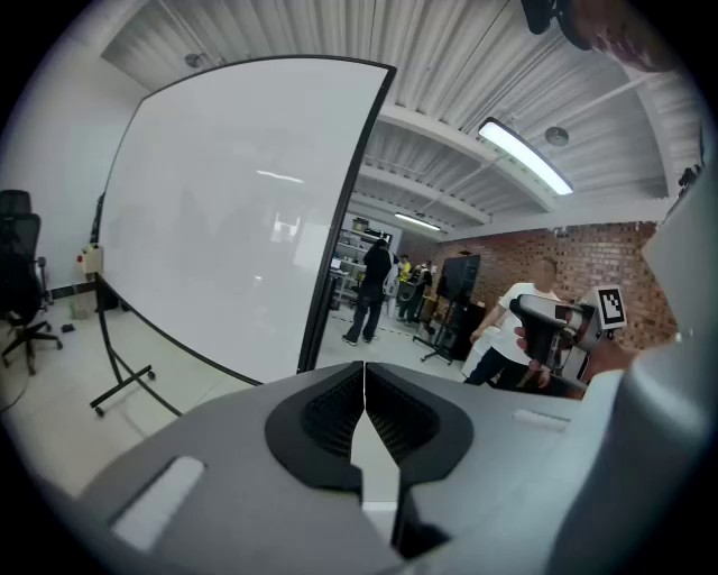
Input: I need to know which of the surface at <404, 164> and the surface at <288, 307> is farther from the camera.
Output: surface at <404, 164>
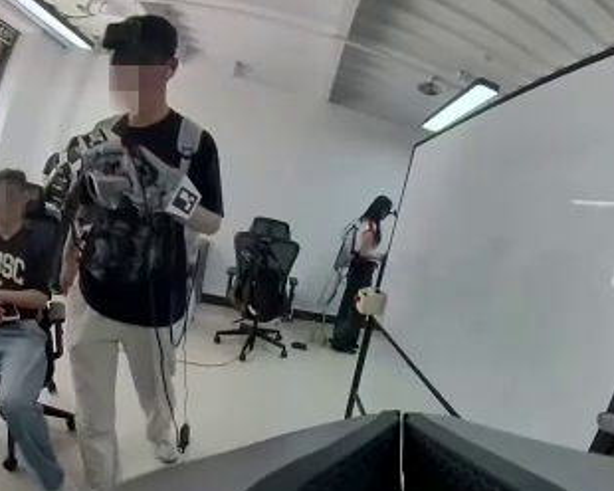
Input: I need to know which of the surface at <195, 70> and the surface at <304, 0> is farther from the camera.
Output: surface at <195, 70>
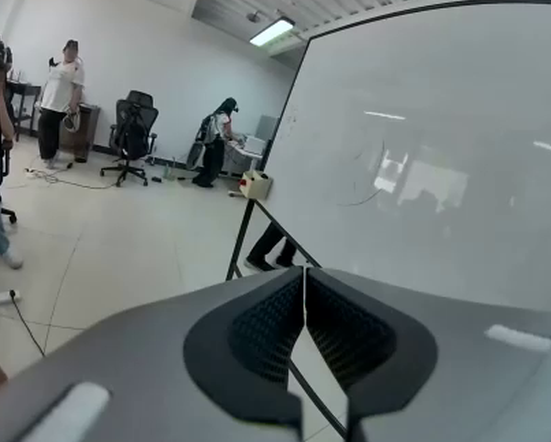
Input: I need to know which of the surface at <201, 95> and the surface at <297, 0> is farther from the camera.
Output: surface at <201, 95>
